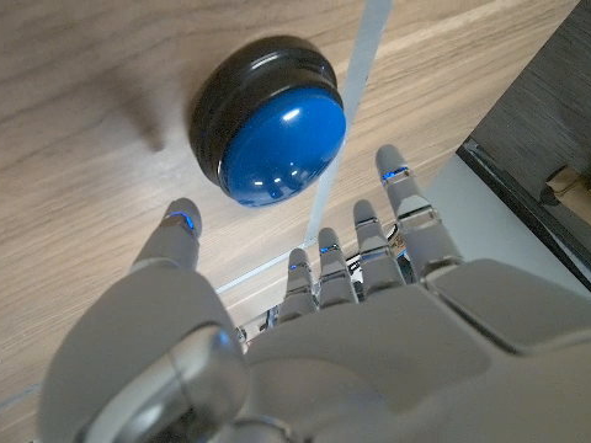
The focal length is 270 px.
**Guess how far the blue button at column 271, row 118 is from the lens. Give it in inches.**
4.9 inches

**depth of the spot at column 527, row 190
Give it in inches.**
65.1 inches

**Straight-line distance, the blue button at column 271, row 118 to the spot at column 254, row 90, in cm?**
1.4 centimetres

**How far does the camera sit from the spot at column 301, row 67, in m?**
0.132 metres

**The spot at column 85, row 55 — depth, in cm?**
9.2 centimetres

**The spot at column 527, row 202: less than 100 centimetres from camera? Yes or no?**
No

